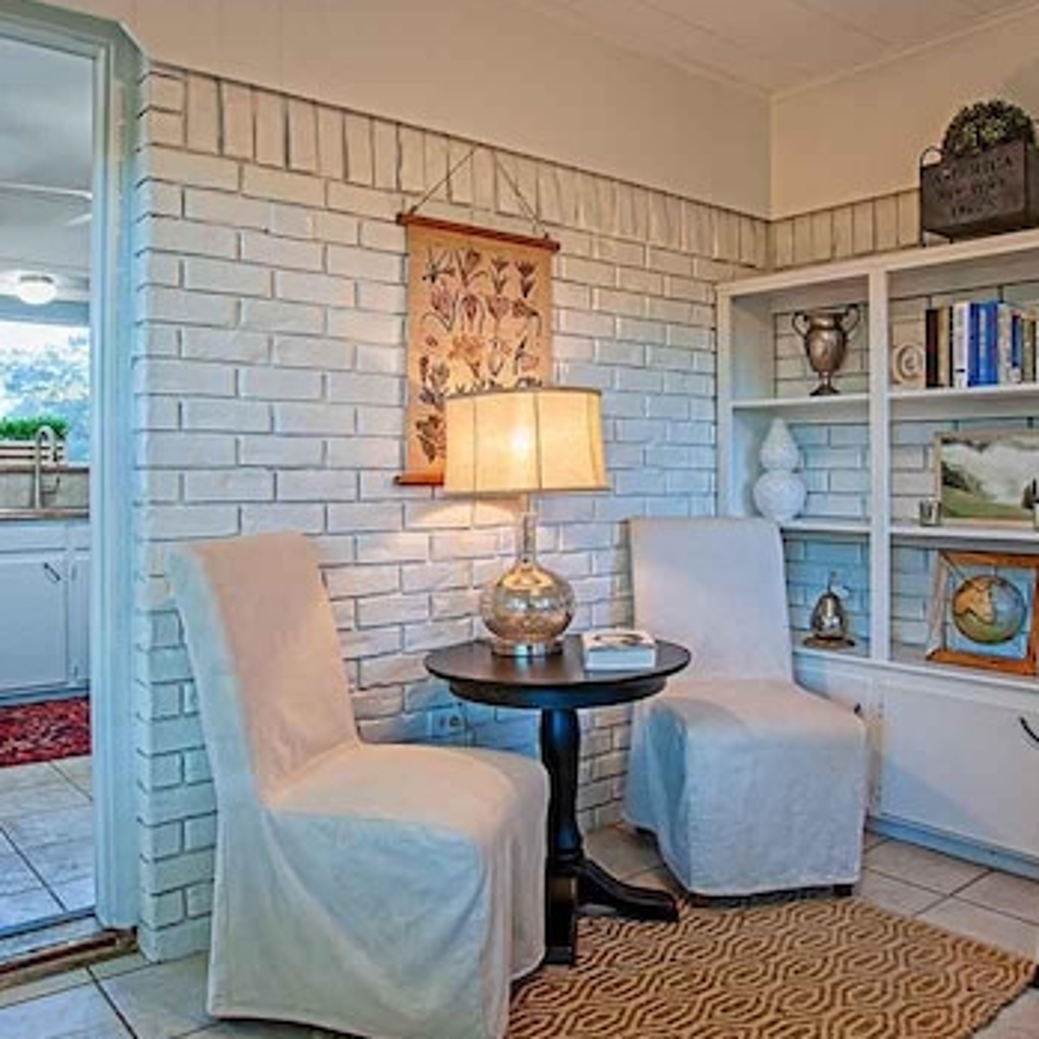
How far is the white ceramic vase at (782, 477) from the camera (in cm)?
377.6
